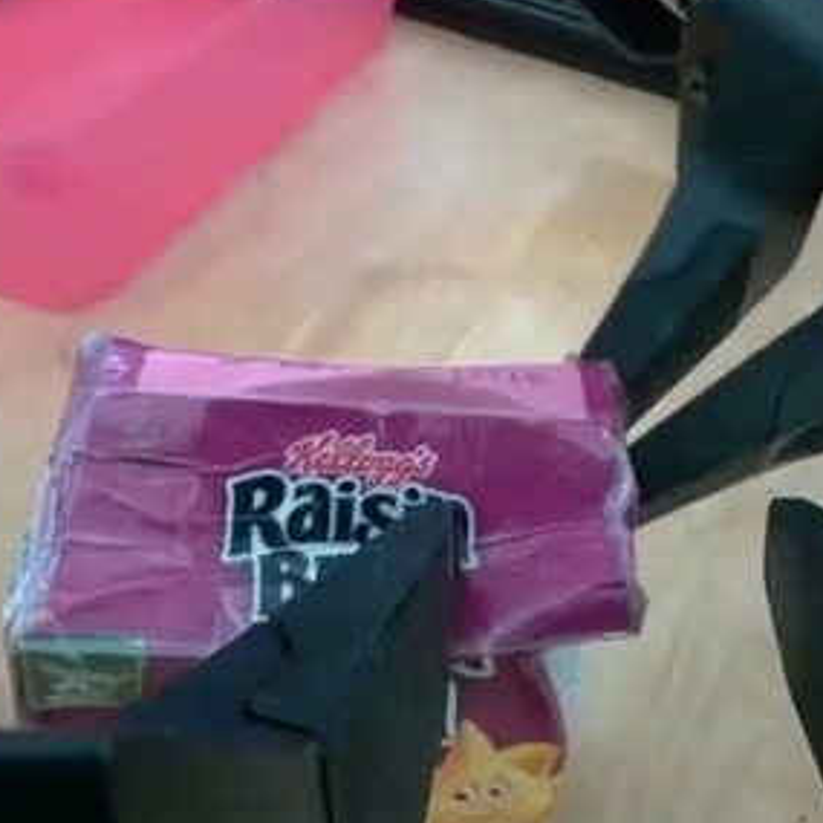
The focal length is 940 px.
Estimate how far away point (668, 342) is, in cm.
13.5
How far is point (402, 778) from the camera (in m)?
0.080
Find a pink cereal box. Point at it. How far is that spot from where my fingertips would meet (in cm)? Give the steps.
Where the fingertips would meet: pixel (606, 534), depth ≈ 11.0 cm
Pink cereal box: pixel (345, 512), depth ≈ 10.9 cm
Forward = object depth − fingertip depth = 10.9 − 11.0 = -0.1 cm
Right of the fingertips ≈ -3.0 cm
Down from the fingertips ≈ -0.2 cm
Total distance = √(forward² + right² + down²) = √((-0.1)² + (-3.0)² + (-0.2)²) = 3.0 cm
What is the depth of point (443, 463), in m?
0.114
